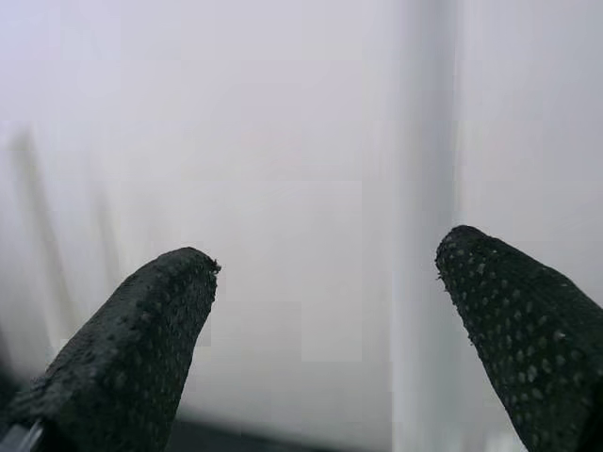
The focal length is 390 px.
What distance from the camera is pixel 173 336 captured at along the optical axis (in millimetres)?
75

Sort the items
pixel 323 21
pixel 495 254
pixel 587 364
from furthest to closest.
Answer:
pixel 323 21, pixel 495 254, pixel 587 364

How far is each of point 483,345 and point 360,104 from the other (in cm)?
39.1

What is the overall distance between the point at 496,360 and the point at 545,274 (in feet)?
0.065

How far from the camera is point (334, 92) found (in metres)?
0.443

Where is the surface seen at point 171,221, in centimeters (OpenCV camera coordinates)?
(-19.5, -0.6, 55.9)

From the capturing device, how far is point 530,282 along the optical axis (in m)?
0.071

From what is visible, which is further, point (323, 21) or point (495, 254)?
point (323, 21)

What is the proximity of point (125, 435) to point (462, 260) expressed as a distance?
0.075 meters

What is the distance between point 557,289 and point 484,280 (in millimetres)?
14

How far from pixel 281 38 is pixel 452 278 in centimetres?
42.4

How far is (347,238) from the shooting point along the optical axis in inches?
19.44

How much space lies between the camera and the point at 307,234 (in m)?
0.508

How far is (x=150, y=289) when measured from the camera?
0.072 metres

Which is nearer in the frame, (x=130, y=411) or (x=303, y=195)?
(x=130, y=411)

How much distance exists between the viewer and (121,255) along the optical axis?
59.8 centimetres

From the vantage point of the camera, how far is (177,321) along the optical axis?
3.01 inches

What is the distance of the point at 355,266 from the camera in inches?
19.79

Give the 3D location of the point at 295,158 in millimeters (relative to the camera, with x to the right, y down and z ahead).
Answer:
(-12, -84, 483)

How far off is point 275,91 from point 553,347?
1.475 feet

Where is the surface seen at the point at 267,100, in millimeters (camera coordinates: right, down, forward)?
(-47, -154, 472)

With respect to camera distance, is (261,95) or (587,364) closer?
(587,364)

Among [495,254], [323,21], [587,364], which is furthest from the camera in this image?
[323,21]
